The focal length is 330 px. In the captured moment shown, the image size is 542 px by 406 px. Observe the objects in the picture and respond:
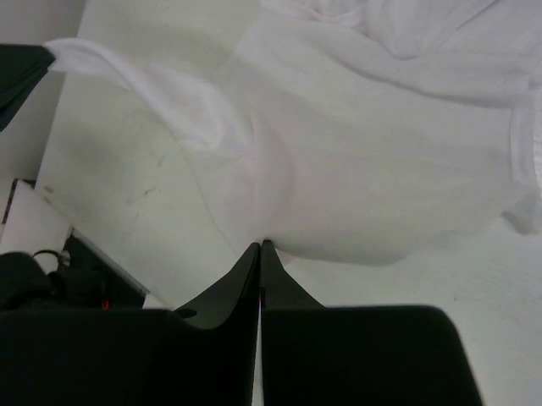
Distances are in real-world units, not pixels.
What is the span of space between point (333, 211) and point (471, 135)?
129mm

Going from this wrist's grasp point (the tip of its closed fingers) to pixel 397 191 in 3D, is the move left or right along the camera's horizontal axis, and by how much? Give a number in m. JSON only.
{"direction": "right", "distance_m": 0.114}

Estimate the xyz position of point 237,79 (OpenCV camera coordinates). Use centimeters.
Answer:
(-4.0, -14.7, 38.5)

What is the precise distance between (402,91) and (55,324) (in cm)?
31.8

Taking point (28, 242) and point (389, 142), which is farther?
point (28, 242)

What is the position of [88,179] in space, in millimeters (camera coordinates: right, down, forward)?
(-288, -41, 517)

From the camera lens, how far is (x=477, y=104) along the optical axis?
0.27 m

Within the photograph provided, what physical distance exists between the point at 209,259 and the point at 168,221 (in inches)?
3.19

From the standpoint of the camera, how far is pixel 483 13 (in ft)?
0.88

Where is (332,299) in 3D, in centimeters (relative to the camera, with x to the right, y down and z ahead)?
(5.7, 9.0, 31.9)

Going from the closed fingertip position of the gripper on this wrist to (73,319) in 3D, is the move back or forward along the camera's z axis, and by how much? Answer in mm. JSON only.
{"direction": "back", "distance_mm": 116}

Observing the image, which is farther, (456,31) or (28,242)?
(28,242)

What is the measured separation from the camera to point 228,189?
1.259ft

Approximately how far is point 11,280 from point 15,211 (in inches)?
13.12

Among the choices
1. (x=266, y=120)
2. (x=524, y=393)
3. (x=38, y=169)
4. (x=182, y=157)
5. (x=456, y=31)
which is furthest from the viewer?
(x=38, y=169)

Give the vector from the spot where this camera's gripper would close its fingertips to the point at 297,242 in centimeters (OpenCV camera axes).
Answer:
(3.0, 1.7, 18.0)

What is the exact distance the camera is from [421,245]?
0.28m

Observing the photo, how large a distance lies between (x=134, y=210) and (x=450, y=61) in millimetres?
408

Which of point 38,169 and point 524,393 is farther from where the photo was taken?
point 38,169

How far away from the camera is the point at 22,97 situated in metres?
0.27

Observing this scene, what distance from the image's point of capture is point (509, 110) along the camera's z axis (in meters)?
0.26

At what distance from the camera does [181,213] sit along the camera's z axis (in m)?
0.42

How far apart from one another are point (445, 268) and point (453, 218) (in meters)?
0.04

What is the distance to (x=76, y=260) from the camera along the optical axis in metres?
0.51

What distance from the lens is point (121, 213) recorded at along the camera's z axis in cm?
47.5

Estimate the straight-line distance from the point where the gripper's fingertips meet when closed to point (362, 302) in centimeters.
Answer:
19.2

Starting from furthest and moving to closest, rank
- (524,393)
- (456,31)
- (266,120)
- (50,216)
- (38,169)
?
(38,169), (50,216), (266,120), (456,31), (524,393)
